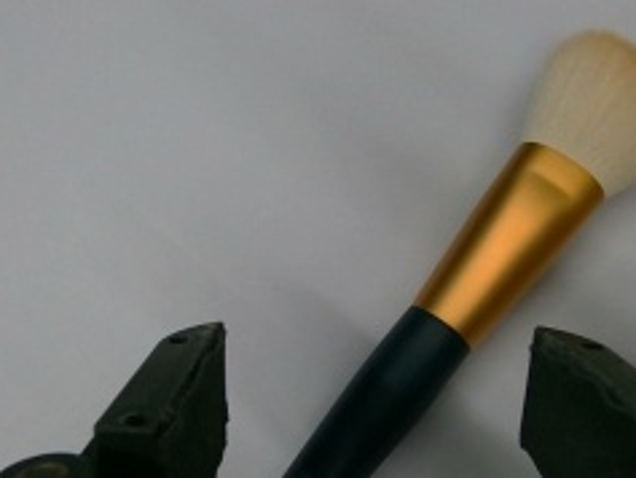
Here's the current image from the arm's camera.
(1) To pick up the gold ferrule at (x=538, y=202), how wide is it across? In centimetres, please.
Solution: 1.9 cm
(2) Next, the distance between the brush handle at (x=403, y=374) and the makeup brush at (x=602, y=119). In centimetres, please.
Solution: 7.0 cm
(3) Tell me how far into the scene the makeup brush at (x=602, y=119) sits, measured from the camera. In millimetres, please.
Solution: 126 mm
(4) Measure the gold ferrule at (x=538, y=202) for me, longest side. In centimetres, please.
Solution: 4.4 cm
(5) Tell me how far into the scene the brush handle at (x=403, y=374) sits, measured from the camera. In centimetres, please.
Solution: 12.5 cm
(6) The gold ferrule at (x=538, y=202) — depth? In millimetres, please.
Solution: 127 mm
